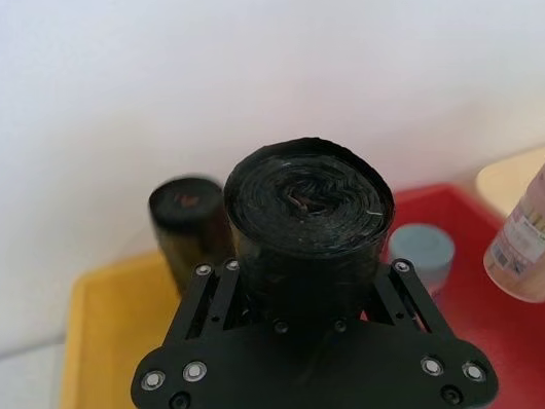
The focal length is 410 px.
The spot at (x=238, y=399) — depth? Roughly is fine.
Around 4 inches

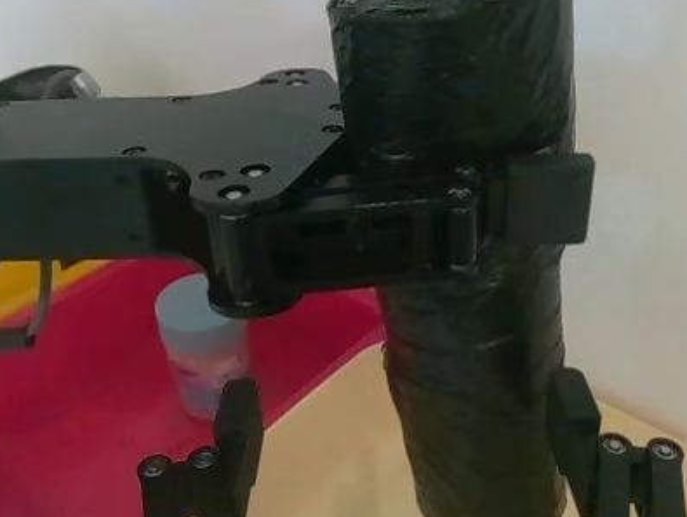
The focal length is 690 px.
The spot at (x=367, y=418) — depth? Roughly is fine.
Around 15 inches

